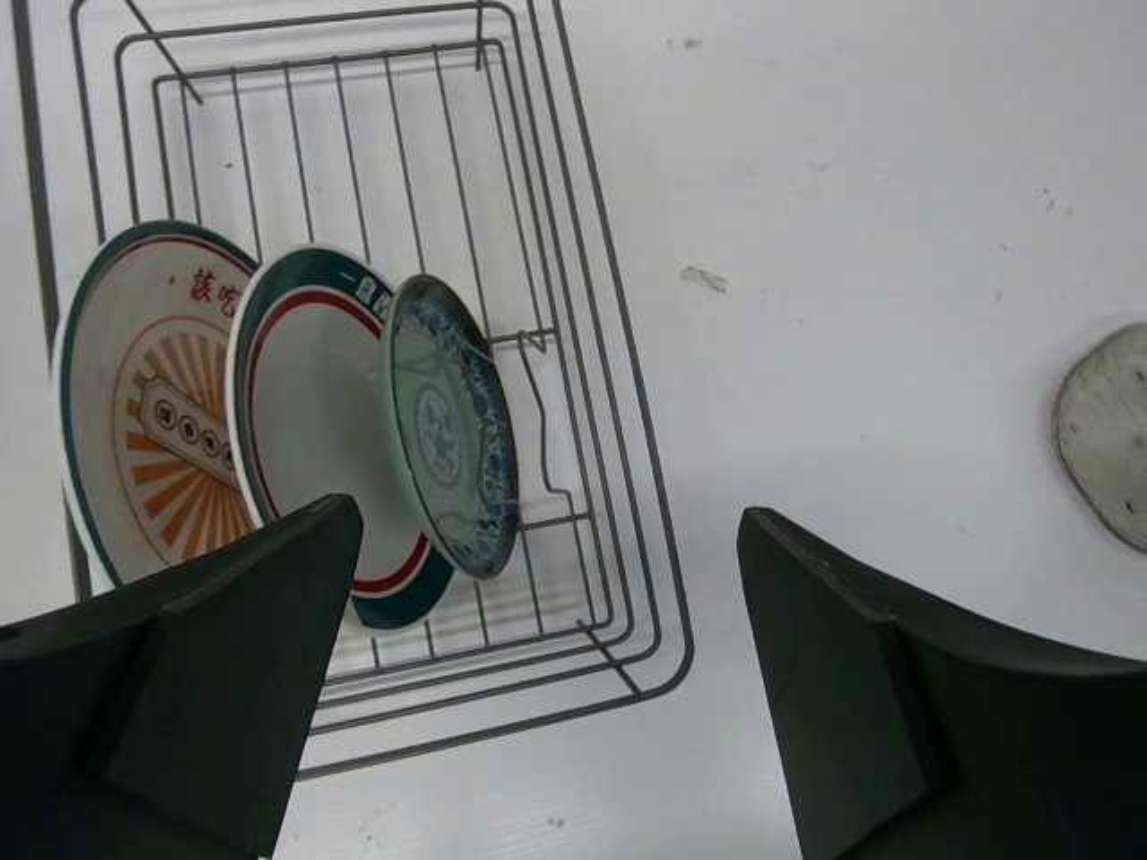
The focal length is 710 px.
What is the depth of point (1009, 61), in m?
0.499
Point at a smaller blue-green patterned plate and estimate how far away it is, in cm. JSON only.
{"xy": [443, 398], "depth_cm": 35.6}
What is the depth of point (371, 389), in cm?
34.8
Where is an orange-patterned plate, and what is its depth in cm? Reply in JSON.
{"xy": [140, 339], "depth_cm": 27.3}
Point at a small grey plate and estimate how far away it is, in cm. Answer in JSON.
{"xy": [1101, 404], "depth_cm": 46.7}
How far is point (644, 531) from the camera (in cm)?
42.7
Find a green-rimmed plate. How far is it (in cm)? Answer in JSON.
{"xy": [305, 411], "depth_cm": 30.1}
